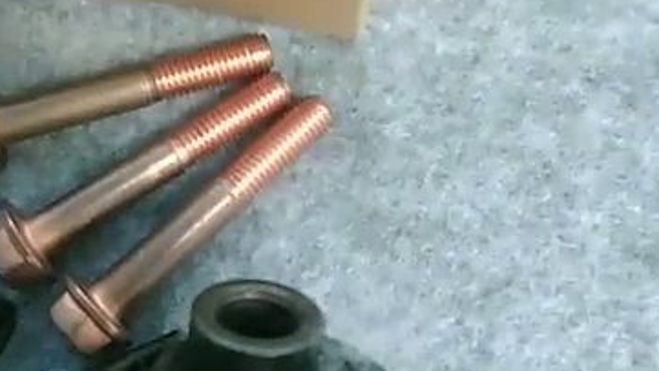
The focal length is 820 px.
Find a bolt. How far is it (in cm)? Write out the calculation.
Pixel: (86, 311)
Endpoints: (64, 332), (305, 149)
Span in pixels = √((305 − 64)² + (332 − 149)²) = 303 px
Actual span ≈ 6.5 cm
Depth = focal length × actual span / span in pixels = 820 × 6.5 / 303 = 17.6 cm
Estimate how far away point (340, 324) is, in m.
0.18
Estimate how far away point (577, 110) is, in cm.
18.7
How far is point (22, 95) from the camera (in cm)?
18.4
